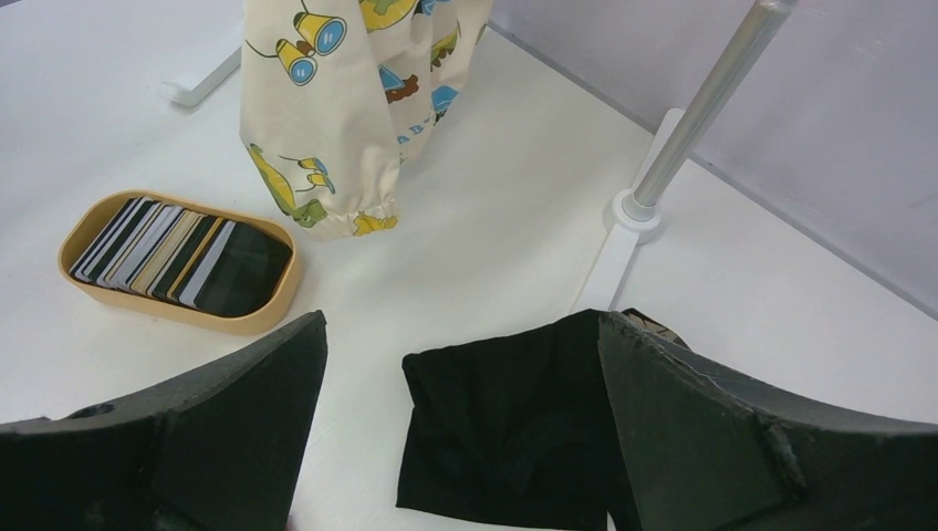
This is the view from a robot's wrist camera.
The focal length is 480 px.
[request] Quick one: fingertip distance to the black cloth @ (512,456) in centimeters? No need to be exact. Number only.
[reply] 26
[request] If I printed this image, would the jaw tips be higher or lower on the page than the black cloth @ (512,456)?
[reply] higher
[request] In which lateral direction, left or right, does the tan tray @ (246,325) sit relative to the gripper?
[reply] left
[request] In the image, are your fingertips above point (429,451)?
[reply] yes
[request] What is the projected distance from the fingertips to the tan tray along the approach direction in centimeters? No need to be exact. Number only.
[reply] 13
